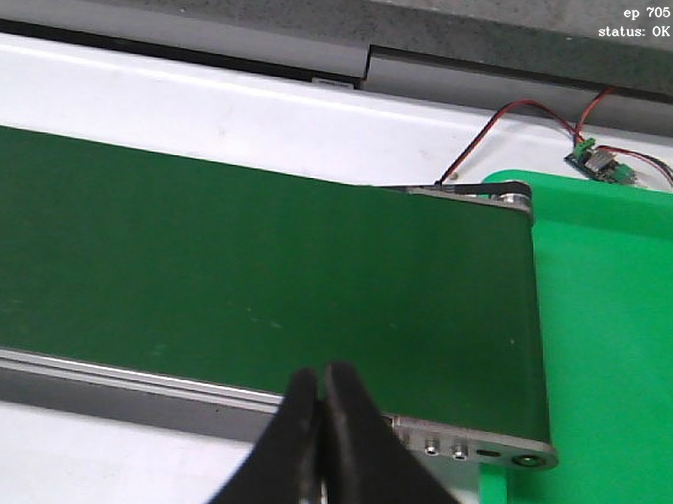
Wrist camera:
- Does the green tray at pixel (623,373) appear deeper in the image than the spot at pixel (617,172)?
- no
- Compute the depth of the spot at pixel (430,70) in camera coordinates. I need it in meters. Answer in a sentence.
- Seen from the camera, the spot at pixel (430,70) lies at a depth of 0.521 m.
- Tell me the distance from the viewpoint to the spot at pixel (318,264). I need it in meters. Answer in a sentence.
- From the lens, the spot at pixel (318,264) is about 0.335 m away.
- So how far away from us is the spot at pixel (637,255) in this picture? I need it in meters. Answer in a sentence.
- The distance between the lens and the spot at pixel (637,255) is 0.448 m.
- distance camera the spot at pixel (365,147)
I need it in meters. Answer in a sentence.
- The z-distance from the camera to the spot at pixel (365,147) is 0.493 m.
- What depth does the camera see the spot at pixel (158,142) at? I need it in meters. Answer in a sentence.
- The spot at pixel (158,142) has a depth from the camera of 0.471 m.
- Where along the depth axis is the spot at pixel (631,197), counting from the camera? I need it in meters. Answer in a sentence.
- The range from the camera to the spot at pixel (631,197) is 0.445 m.
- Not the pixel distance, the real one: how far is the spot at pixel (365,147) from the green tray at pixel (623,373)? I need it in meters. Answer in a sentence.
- The spot at pixel (365,147) and the green tray at pixel (623,373) sit about 0.252 m from each other.
